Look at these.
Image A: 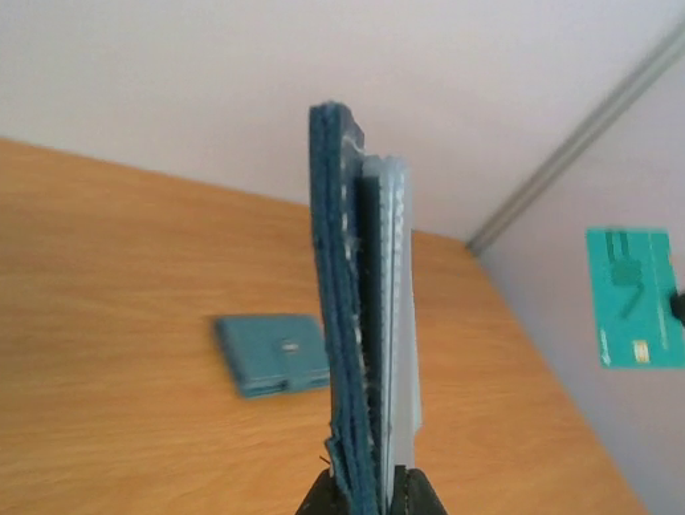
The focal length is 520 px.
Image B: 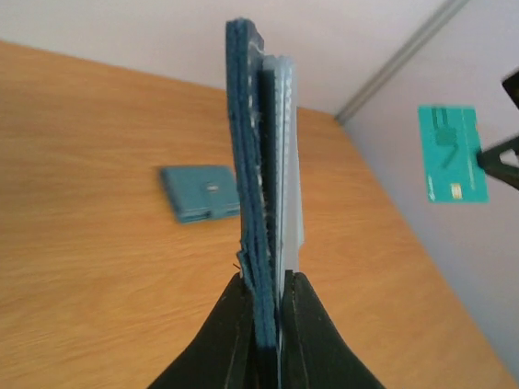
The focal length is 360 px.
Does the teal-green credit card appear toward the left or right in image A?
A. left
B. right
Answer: B
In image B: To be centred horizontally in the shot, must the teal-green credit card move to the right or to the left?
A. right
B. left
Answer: B
